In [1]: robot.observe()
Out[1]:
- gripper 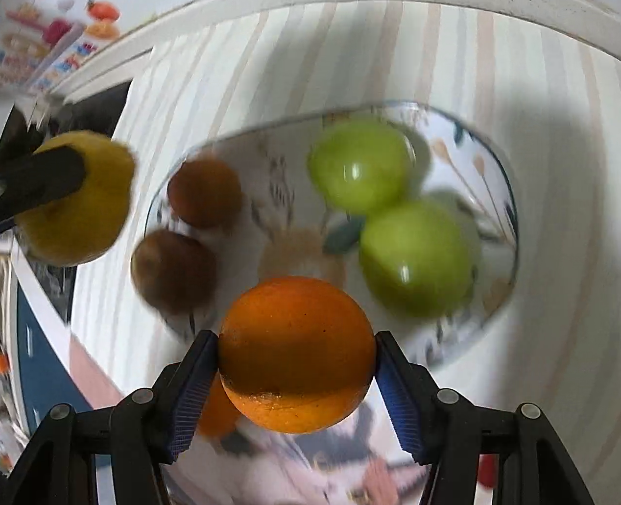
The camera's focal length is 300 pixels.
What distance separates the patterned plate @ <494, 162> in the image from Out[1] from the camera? 0.136 m.
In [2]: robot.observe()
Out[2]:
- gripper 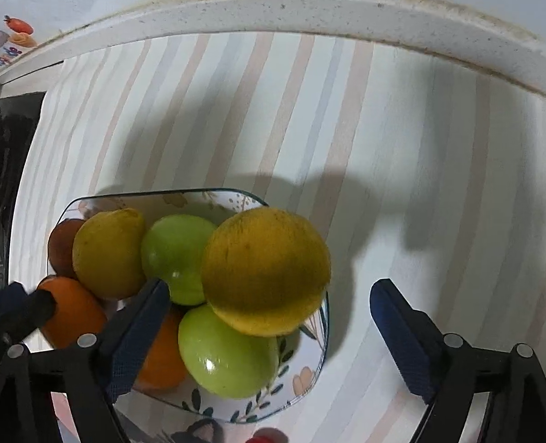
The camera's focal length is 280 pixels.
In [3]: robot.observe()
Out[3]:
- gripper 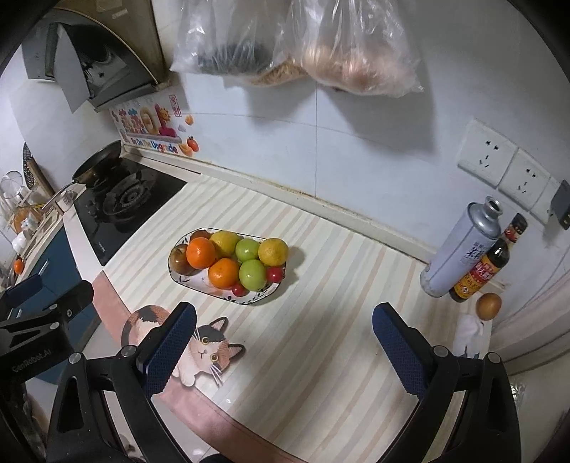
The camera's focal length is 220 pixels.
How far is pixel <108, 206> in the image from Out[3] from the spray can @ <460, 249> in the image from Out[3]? 1.002 m.
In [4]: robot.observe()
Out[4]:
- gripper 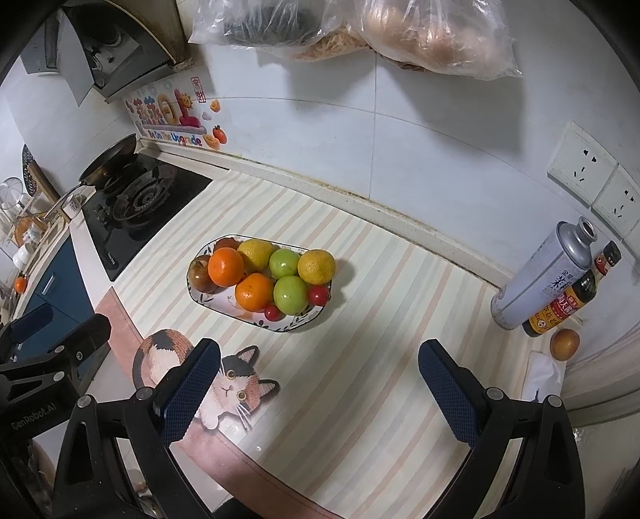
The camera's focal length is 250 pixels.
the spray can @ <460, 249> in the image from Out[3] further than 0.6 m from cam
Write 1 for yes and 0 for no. 0
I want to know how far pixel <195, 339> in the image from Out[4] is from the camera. 0.390 m.
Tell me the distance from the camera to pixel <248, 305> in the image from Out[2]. 0.108 m.
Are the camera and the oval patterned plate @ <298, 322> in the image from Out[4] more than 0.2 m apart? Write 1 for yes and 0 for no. 1
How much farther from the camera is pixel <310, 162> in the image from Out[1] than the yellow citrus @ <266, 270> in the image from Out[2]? 0.053 m.
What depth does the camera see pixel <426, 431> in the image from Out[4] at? 0.285 m.
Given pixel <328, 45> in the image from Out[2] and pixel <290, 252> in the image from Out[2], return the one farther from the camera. Pixel <328, 45> in the image from Out[2].
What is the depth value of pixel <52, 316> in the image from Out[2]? 0.125 m.
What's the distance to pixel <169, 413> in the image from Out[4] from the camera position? 0.061 m.
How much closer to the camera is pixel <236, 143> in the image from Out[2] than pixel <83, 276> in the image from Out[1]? 0.144 m.
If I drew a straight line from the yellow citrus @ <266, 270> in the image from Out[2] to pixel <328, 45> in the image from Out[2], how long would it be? 0.176 m.
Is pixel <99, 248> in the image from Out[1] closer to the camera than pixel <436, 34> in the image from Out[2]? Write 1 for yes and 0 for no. 1
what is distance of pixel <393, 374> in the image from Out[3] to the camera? 0.312 m.
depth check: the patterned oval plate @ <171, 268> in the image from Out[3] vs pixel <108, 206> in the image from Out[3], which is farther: Pixel <108, 206> in the image from Out[3].
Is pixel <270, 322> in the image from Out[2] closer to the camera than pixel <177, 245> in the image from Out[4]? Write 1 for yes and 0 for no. 1
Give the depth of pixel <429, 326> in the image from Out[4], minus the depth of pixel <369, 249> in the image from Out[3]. -0.105 m.
